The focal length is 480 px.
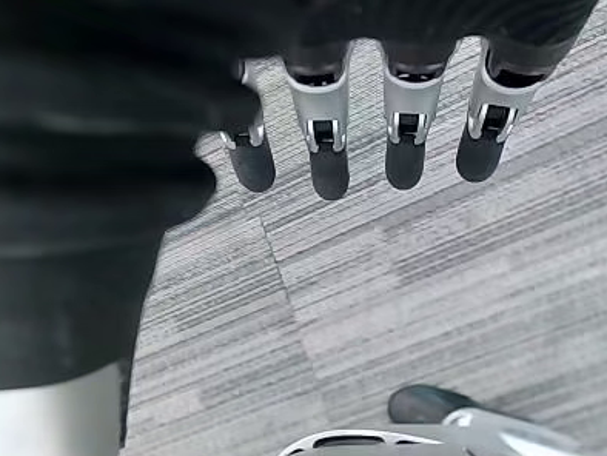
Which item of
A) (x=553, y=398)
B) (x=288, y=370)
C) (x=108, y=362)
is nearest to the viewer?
(x=108, y=362)

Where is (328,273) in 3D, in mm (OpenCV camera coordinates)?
(33, 60, 629)

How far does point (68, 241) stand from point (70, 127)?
1.2 centimetres

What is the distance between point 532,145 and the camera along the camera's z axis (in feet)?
1.921

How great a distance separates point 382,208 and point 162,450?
0.449 meters

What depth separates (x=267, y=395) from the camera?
624 mm

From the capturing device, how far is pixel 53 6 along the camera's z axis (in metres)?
0.052

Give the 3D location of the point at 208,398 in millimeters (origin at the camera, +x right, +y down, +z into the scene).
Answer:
(-131, 234, 647)

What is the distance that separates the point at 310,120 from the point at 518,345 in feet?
1.600

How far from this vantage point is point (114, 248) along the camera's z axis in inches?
2.39

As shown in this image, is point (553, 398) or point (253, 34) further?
point (553, 398)

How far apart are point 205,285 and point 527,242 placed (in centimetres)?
42.2

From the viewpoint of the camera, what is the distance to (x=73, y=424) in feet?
0.220

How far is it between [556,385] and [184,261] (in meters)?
0.507

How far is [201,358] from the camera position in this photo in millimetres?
663

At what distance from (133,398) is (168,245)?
226 mm

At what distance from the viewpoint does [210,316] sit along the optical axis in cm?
67.1

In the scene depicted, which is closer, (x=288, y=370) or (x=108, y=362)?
(x=108, y=362)

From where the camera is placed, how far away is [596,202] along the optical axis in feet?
1.811

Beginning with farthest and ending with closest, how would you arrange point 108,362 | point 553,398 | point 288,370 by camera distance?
point 288,370
point 553,398
point 108,362

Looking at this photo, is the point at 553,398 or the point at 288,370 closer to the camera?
the point at 553,398

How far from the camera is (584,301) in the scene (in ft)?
1.752

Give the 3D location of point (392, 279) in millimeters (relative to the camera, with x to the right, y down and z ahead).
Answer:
(111, 65, 603)
